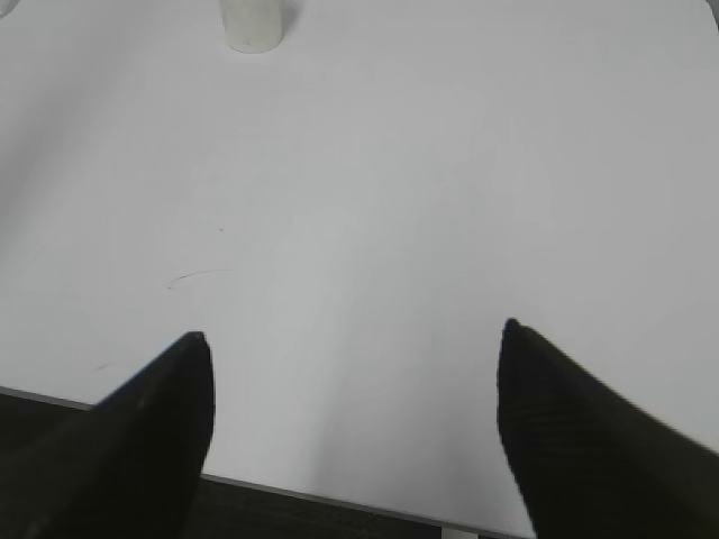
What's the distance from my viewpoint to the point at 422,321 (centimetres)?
Looking through the camera, the point at 422,321 is about 37.6 cm away.

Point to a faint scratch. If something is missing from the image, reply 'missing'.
184,276

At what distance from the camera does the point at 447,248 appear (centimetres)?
In this image, the depth of the point at 447,248 is roughly 41.2 cm.

